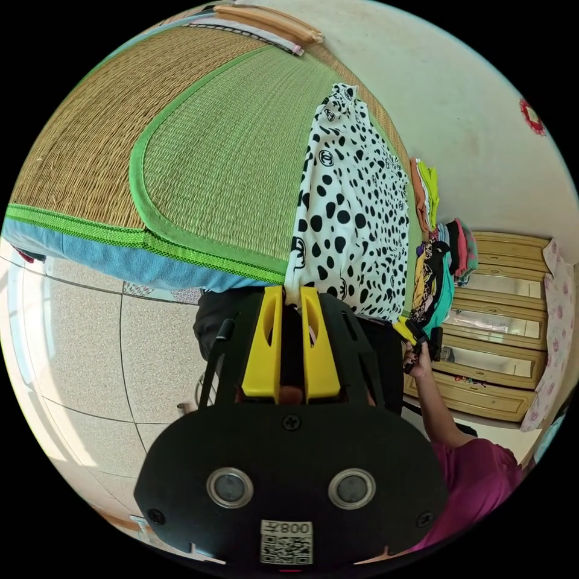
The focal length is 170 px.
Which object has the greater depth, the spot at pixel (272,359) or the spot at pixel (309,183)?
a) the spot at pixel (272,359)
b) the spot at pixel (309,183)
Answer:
b
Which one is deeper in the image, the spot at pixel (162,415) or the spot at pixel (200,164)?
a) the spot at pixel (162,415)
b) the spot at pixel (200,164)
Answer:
a
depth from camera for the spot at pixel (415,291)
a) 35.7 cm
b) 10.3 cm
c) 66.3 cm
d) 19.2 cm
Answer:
c
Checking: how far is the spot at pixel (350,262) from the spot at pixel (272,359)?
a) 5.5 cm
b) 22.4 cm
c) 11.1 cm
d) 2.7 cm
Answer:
b
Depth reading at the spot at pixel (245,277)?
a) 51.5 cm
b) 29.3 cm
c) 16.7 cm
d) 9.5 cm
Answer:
c
